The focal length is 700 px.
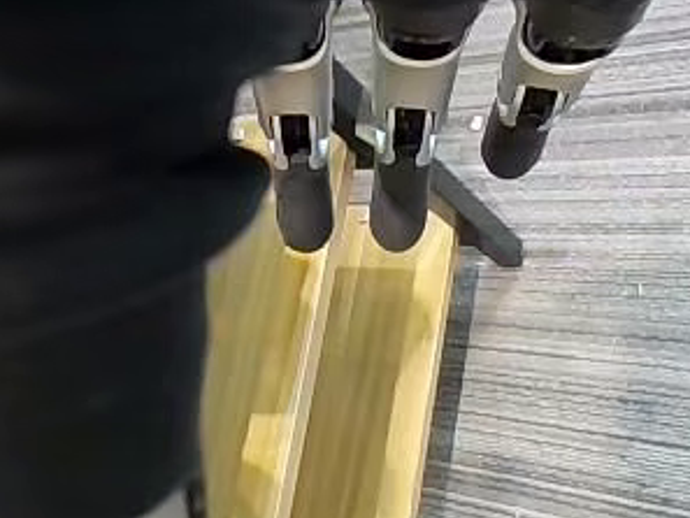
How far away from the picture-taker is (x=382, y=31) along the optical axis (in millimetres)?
115

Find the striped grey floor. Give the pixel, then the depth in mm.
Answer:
(688, 368), 524 mm

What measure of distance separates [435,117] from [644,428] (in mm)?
472

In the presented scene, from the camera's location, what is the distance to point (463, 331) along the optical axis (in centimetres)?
62.8

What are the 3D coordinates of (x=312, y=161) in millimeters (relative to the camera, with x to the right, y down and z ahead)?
(-7, -20, 142)

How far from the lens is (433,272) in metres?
0.557

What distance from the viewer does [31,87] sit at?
1.76 inches

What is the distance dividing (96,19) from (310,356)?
37.3 cm

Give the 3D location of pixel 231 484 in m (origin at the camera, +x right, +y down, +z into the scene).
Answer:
(-0.064, 0.128, 0.399)

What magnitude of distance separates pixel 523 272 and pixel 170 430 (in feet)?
1.892

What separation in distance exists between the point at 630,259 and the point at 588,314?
57 millimetres

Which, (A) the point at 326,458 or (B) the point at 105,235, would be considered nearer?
(B) the point at 105,235

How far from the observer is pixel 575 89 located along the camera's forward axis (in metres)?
0.134

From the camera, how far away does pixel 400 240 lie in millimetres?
175

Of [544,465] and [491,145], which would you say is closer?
[491,145]

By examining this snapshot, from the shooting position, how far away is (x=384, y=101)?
135mm

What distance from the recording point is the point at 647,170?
0.573 m

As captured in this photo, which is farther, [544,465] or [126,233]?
[544,465]
